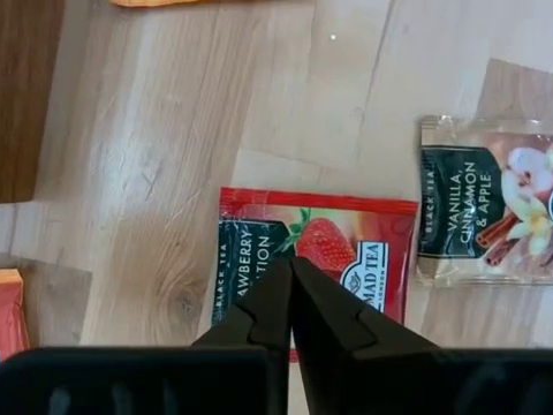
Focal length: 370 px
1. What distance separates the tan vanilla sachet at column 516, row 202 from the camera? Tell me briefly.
Around 15 centimetres.
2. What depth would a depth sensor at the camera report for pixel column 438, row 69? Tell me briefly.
15 centimetres or so.
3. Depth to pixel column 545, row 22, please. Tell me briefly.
Roughly 15 centimetres from the viewpoint.
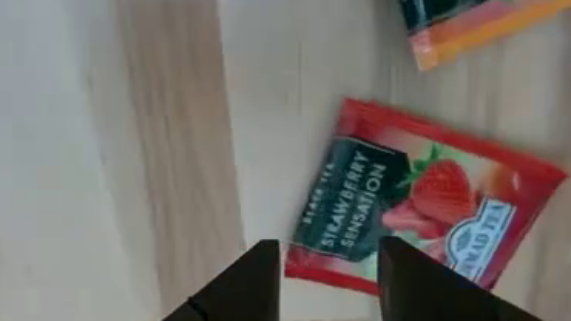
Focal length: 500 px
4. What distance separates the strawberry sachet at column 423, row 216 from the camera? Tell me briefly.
Around 17 centimetres.
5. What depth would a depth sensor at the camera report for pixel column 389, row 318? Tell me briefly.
9 centimetres or so.
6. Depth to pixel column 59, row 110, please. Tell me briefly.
Roughly 15 centimetres from the viewpoint.
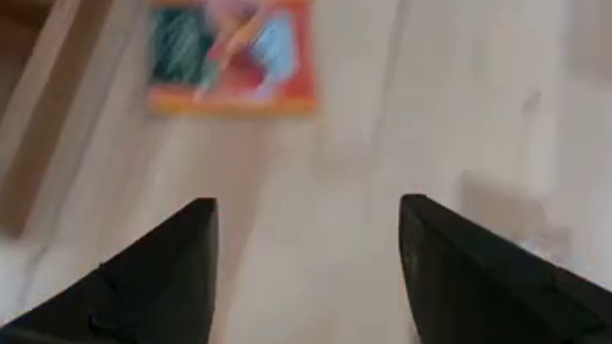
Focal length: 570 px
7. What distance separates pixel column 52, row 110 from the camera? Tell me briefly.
Around 20 centimetres.
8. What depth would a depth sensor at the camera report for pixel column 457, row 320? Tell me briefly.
9 centimetres or so.
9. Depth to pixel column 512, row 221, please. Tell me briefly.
Roughly 27 centimetres from the viewpoint.
